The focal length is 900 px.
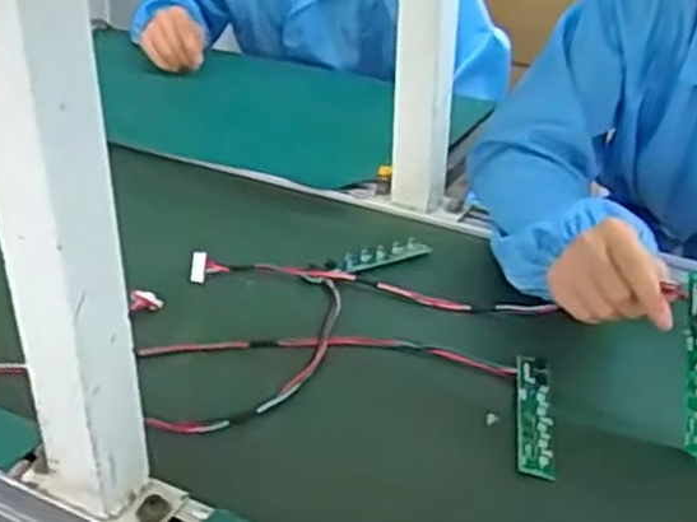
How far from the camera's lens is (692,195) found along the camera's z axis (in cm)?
90.6

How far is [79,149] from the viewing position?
0.415 m

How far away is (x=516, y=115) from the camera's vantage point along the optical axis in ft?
2.780

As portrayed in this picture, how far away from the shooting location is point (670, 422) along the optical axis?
578 mm

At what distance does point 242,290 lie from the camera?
28.33 inches

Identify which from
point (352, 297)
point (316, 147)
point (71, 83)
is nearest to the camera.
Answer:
point (71, 83)

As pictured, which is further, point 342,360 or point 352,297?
point 352,297

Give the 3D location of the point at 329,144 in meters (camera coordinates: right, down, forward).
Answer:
(-0.022, -0.137, 1.052)

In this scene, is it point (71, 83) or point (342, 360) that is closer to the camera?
point (71, 83)

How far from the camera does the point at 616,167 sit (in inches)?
37.40

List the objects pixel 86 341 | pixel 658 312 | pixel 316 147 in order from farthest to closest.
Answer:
1. pixel 316 147
2. pixel 658 312
3. pixel 86 341

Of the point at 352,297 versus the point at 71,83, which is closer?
the point at 71,83

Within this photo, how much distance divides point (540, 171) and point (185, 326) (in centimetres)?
37.3

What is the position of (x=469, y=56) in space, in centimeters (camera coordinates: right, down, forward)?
(16.2, -27.3, 119.5)

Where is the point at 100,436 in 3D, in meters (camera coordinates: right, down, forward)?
(-0.134, 0.094, 0.485)

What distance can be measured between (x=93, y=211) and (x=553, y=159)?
524mm

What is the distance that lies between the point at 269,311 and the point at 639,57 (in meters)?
0.442

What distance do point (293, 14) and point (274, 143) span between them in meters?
0.274

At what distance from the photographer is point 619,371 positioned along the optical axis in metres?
0.617

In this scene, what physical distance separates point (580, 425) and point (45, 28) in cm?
42.1

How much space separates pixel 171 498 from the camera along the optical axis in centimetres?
52.3

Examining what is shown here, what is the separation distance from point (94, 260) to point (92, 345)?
4.8cm

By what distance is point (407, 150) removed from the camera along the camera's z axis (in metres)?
0.808
